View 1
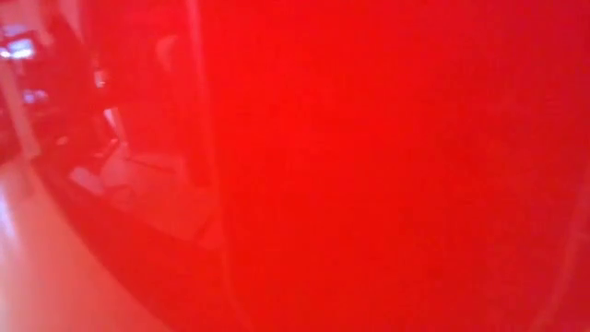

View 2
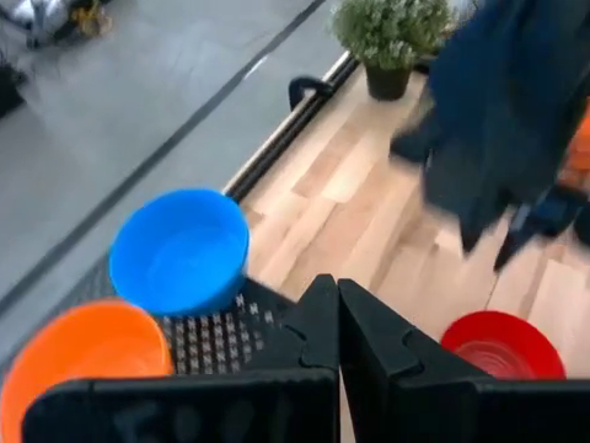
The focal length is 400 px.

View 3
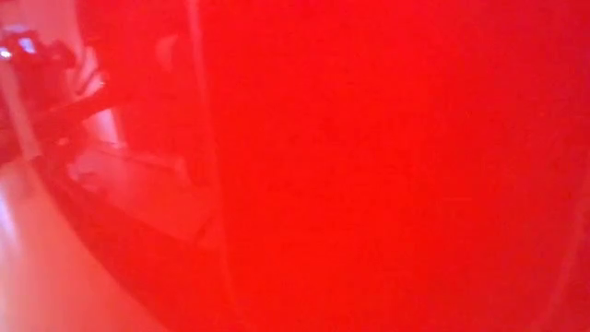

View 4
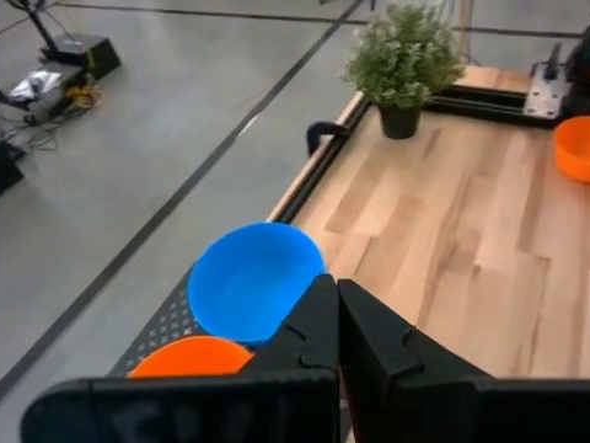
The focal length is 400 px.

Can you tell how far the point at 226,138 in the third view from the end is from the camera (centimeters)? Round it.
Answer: 195 centimeters
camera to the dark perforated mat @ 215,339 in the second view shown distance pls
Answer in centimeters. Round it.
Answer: 34 centimeters
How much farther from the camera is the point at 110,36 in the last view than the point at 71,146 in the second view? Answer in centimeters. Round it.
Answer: 155 centimeters
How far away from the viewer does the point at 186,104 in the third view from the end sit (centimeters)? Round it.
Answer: 216 centimeters
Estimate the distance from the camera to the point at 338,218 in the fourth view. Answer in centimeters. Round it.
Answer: 62 centimeters
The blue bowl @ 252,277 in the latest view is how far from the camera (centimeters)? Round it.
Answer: 39 centimeters
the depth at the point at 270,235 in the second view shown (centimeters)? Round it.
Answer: 56 centimeters
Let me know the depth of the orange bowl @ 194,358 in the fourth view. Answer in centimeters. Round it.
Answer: 31 centimeters
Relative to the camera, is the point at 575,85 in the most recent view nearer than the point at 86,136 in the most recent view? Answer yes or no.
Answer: Yes
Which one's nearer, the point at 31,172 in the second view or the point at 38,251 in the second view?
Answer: The point at 38,251 in the second view
